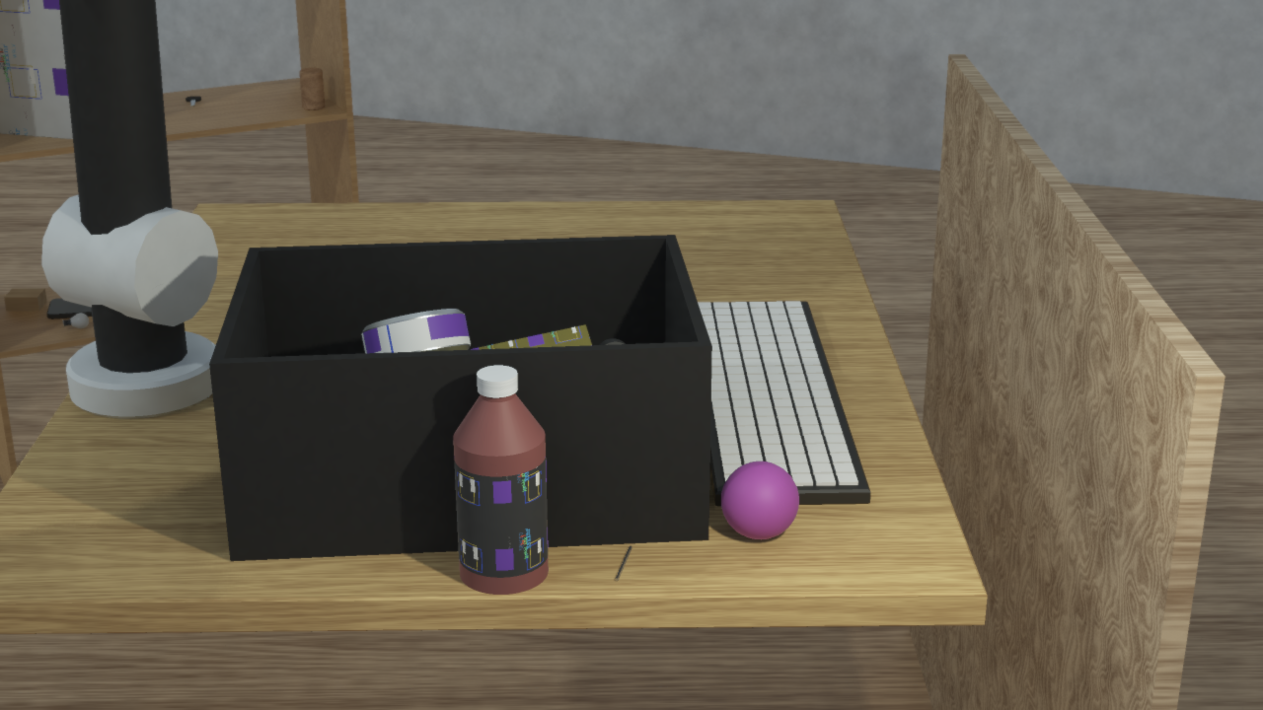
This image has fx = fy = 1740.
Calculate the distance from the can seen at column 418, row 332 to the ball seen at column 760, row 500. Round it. 0.3 m.
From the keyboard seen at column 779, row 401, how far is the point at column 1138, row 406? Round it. 0.3 m.
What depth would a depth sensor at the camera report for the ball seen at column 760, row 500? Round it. 1.4 m.
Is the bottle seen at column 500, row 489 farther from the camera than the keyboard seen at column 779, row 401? No.
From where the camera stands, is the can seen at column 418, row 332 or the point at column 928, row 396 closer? The can seen at column 418, row 332.
